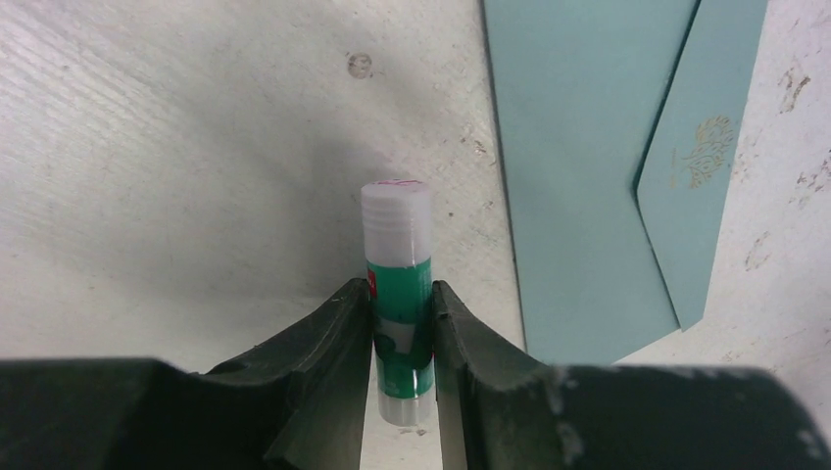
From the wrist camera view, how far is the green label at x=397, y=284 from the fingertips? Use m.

0.029

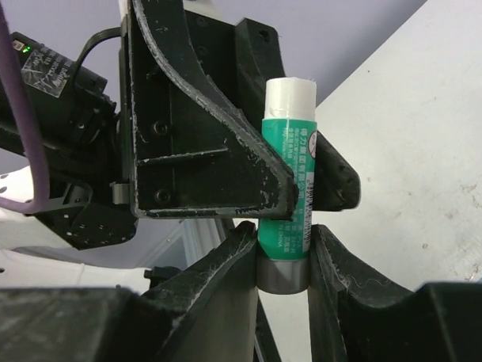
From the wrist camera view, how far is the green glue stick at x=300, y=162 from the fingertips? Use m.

0.044

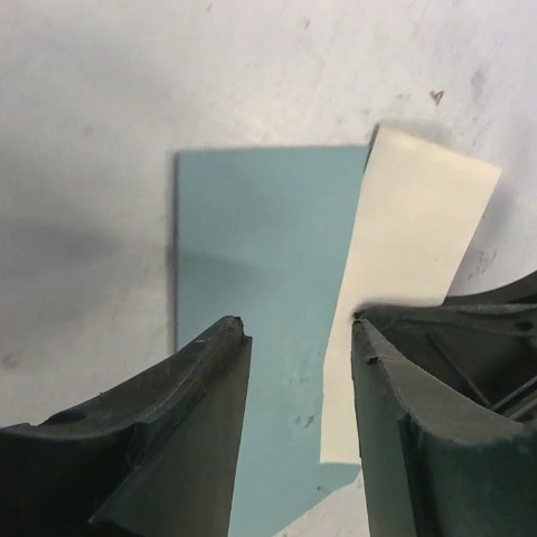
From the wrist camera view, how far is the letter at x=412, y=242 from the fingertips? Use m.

0.110

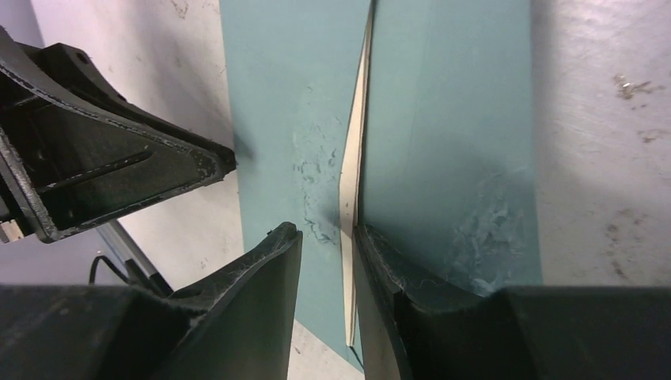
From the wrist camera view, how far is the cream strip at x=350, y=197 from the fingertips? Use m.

0.018

